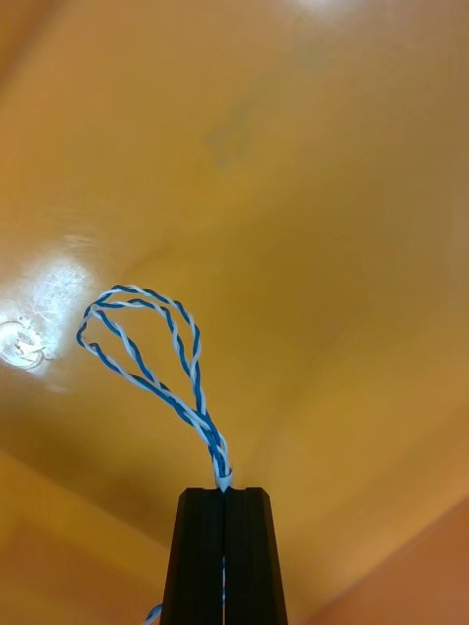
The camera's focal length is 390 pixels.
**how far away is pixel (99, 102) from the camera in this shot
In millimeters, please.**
127 mm or so.

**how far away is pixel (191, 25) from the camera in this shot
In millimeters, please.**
122 mm or so.

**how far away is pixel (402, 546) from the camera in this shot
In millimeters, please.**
201 mm or so.

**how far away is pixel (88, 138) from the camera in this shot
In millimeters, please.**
130 mm or so.

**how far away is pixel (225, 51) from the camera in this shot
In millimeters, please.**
125 mm or so.

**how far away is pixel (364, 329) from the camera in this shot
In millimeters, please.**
160 mm or so.

